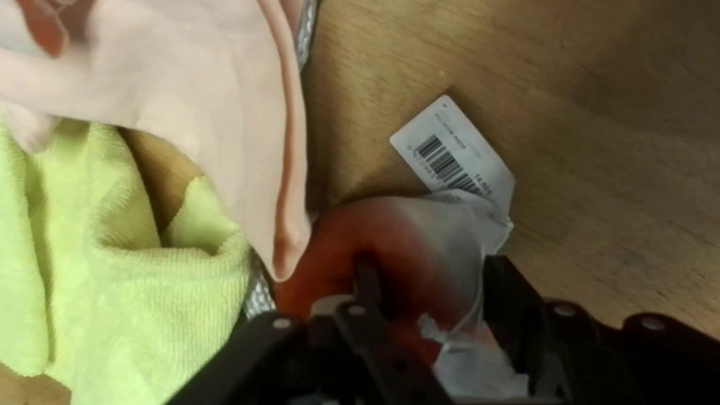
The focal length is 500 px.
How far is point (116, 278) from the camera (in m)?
0.20
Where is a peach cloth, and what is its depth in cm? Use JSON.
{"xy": [149, 49], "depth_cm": 16.9}
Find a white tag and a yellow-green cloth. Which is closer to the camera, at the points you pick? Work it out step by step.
White tag: at (438, 142), depth ~ 18.9 cm
Yellow-green cloth: at (42, 279), depth ~ 24.3 cm
Depths: 18.9 < 24.3
Closer: white tag
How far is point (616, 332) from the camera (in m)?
0.13
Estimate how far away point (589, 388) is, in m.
0.09
